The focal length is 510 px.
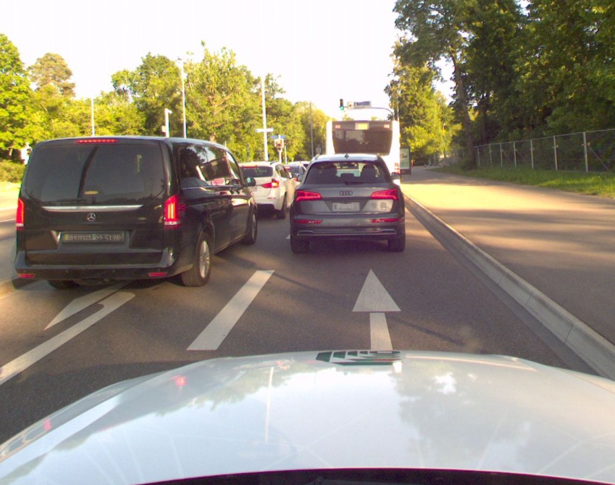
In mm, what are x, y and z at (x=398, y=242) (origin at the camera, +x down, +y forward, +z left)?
(-17, 8278, -1486)

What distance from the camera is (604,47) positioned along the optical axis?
2412 cm

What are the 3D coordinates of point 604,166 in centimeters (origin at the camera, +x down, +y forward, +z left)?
(-343, 2268, -1391)

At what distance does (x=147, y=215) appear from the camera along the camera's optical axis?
227 inches

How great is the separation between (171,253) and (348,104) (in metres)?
31.9

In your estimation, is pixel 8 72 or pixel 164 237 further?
pixel 8 72

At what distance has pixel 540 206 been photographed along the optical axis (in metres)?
12.1

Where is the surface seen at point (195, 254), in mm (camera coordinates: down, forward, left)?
(106, 6183, 1274)

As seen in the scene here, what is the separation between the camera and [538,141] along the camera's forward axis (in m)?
31.5

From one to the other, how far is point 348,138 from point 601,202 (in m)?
7.96

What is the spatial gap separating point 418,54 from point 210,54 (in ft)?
117

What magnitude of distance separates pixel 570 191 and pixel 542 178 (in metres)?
4.99

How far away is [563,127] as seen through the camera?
26.4m

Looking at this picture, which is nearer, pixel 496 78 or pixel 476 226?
pixel 476 226

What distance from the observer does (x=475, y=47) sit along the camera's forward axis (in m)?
37.6

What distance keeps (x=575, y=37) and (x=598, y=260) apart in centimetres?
2435

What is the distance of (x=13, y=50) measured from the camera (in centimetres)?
6913

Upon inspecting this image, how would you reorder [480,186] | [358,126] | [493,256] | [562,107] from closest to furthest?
[493,256]
[358,126]
[480,186]
[562,107]

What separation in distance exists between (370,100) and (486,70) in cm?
983

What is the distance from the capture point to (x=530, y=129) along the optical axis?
35.1 m

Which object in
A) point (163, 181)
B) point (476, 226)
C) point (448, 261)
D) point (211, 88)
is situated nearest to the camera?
point (163, 181)

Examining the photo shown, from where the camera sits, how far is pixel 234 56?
223 feet

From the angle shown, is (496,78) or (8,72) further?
(8,72)
